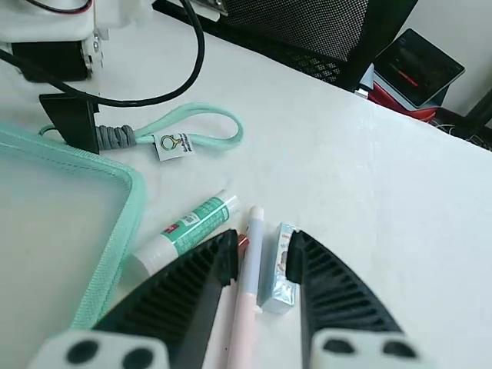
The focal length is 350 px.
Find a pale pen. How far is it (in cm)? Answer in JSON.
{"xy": [247, 285], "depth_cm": 21.6}
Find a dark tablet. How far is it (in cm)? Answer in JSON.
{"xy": [419, 66], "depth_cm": 124.9}
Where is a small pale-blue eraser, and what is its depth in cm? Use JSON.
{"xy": [277, 269], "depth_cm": 21.9}
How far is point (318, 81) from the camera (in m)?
0.44
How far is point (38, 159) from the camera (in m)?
0.24
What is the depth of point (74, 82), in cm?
20.7
